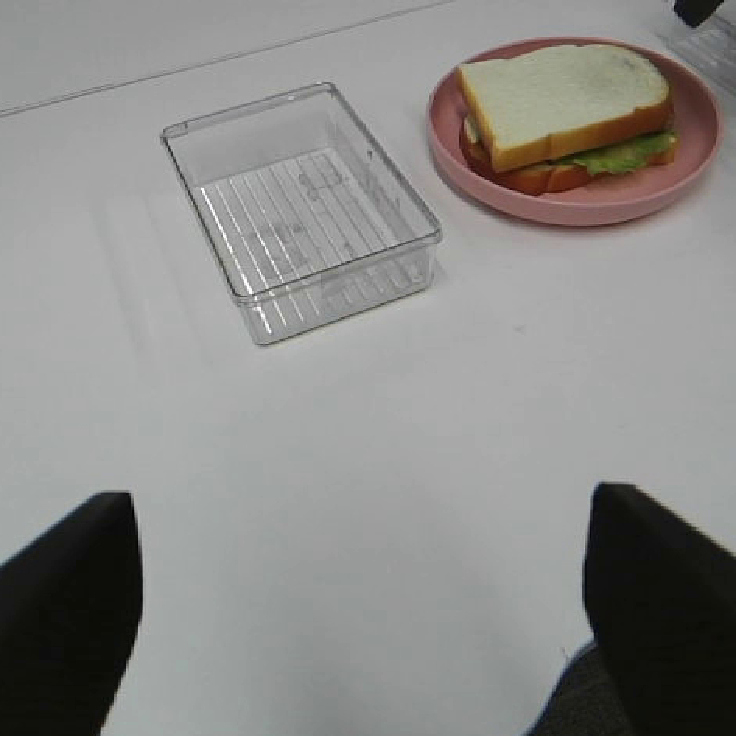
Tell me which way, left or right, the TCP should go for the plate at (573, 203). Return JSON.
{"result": "right"}
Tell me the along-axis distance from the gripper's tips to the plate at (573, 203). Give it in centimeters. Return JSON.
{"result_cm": 39.9}
